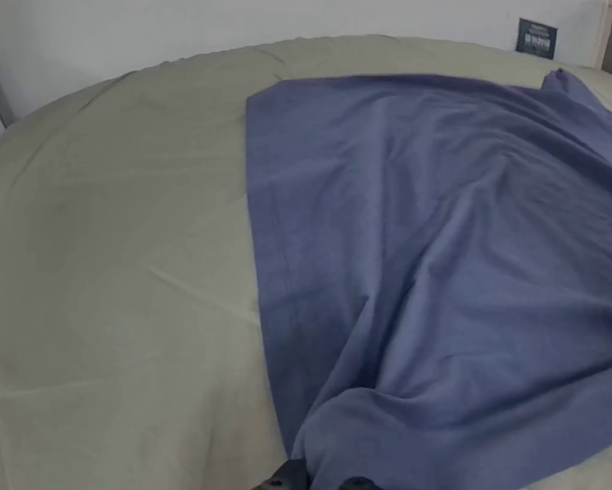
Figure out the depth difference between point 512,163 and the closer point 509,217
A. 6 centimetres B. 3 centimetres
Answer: A. 6 centimetres
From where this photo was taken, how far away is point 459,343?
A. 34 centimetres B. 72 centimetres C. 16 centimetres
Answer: C. 16 centimetres
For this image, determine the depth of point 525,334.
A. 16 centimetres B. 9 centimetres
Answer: A. 16 centimetres
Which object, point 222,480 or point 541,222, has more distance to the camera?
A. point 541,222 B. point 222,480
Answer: A. point 541,222
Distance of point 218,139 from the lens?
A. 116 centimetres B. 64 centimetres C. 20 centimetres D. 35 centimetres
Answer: D. 35 centimetres
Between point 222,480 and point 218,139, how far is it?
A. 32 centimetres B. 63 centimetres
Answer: A. 32 centimetres
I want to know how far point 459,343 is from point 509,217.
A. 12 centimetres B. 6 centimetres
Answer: A. 12 centimetres
